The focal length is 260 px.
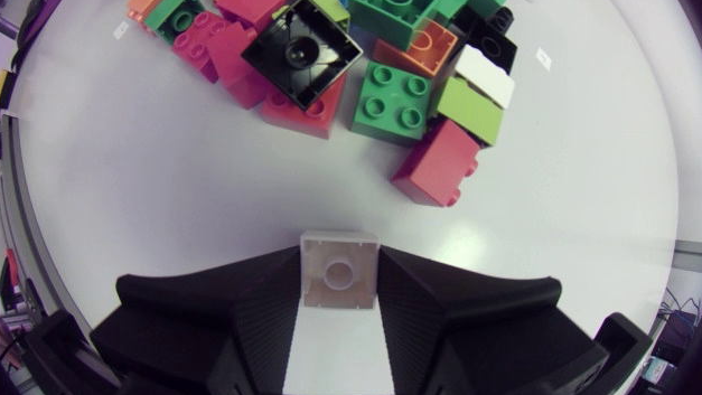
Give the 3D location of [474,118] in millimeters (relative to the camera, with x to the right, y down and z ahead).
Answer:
(53, -33, 96)

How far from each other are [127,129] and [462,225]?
0.21 m

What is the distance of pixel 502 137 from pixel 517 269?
83 millimetres

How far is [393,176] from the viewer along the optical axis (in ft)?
0.41

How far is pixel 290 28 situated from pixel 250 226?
92mm

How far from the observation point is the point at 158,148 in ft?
0.38

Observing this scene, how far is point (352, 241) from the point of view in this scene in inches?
3.60

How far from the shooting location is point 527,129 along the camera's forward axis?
0.13 metres

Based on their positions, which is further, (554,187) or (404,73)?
(554,187)

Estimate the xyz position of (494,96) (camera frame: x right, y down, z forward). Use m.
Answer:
(0.066, -0.045, 0.097)

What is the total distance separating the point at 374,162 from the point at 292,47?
0.223ft

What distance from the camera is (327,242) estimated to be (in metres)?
0.09

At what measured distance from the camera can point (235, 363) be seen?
1.50 inches

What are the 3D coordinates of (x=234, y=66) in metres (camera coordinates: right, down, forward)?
(-0.049, -0.055, 0.089)

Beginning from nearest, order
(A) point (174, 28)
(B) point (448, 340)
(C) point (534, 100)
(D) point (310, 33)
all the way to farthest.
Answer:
(B) point (448, 340), (D) point (310, 33), (A) point (174, 28), (C) point (534, 100)

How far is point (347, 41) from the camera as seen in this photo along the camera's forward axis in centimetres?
7.7

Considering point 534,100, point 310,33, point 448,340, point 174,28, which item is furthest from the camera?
point 534,100

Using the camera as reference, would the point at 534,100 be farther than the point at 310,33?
Yes

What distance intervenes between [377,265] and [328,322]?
0.06 m

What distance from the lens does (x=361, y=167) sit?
124 millimetres

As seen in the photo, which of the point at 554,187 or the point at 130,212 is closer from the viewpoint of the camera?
the point at 130,212

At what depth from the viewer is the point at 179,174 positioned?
11.6 centimetres

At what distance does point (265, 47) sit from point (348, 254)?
0.261ft
